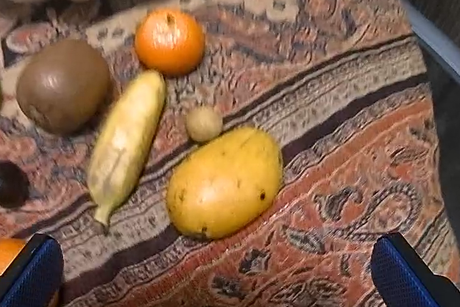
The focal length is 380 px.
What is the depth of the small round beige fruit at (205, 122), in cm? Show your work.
Real span ≈ 2.4 cm
Edges: (185, 131), (222, 116)
Apparent span = √((222 - 185)² + (131 - 116)²) = 40 px
Depth = focal length × real span / apparent span = 380 × 2.4 / 40 = 22.8 cm
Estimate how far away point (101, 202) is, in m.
0.20
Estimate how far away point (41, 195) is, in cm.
20.9
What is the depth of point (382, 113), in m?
0.25
